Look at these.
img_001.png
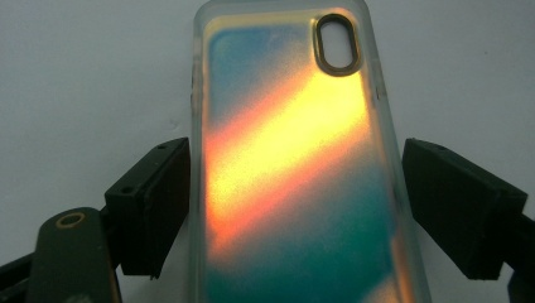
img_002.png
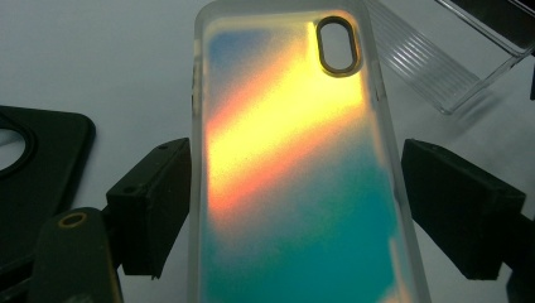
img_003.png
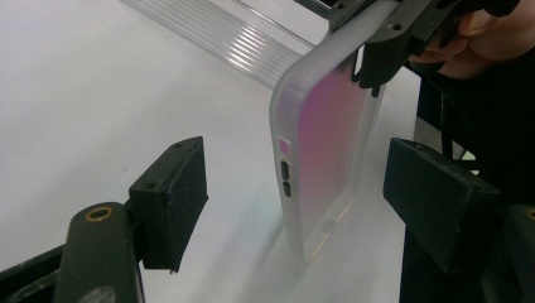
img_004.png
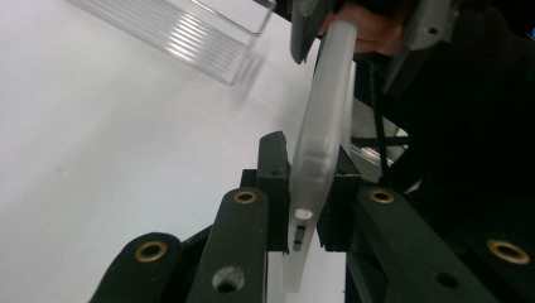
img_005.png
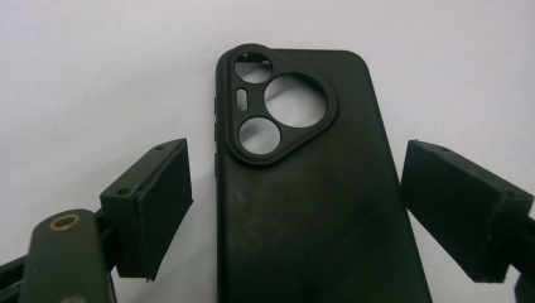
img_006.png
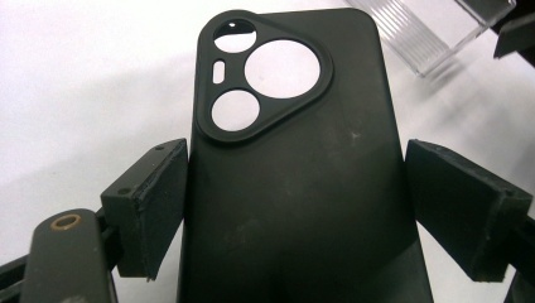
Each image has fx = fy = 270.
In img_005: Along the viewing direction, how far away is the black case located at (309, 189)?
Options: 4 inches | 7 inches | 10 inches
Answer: 4 inches
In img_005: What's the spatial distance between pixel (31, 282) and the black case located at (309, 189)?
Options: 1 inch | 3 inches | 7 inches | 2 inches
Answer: 3 inches
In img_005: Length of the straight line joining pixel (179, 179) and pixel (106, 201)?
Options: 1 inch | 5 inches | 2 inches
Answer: 1 inch
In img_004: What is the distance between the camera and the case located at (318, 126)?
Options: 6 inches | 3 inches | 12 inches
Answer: 3 inches
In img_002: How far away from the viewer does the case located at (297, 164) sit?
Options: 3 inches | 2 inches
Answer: 3 inches
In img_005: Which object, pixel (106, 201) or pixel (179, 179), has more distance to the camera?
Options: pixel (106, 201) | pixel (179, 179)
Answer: pixel (179, 179)
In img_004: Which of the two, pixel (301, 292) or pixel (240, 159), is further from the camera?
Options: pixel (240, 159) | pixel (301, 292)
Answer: pixel (240, 159)
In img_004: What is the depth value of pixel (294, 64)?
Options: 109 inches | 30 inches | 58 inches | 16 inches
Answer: 16 inches
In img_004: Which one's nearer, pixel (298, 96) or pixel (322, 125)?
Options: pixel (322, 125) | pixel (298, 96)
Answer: pixel (322, 125)
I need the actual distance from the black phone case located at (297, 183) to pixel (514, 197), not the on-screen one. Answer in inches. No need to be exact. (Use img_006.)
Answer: 2 inches
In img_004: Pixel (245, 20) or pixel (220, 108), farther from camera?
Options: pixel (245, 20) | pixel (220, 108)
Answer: pixel (245, 20)
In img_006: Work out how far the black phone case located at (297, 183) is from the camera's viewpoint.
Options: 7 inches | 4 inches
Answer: 4 inches
